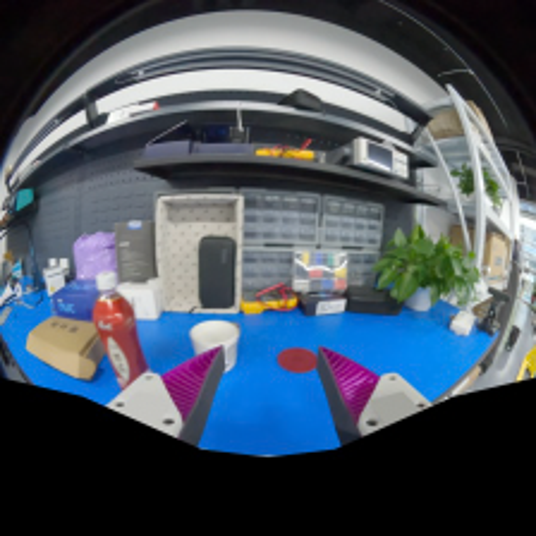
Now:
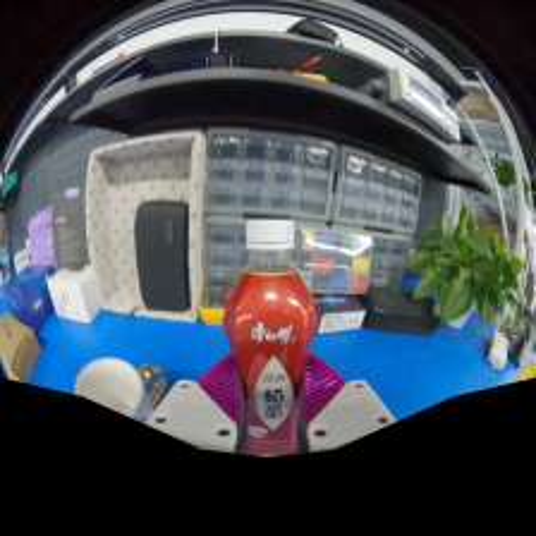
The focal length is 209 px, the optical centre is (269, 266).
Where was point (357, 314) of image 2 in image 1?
[340, 302]
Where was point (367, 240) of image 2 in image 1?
[344, 256]
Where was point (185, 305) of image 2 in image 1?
[231, 303]
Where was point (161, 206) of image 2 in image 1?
[218, 240]
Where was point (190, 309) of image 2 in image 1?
[234, 305]
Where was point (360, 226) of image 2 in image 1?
[339, 246]
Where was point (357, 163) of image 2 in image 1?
[334, 205]
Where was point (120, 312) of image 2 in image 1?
[181, 311]
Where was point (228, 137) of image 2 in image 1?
[253, 194]
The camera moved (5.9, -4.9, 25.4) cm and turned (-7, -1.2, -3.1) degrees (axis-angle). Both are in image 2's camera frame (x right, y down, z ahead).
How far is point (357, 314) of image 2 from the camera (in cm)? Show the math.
Match in image 1: (340, 302)
Lens distortion: too large to triangulate
Depth: about 39.2 cm
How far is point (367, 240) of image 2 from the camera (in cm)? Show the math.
Match in image 1: (344, 256)
Lens distortion: too large to triangulate
Depth: about 43.9 cm
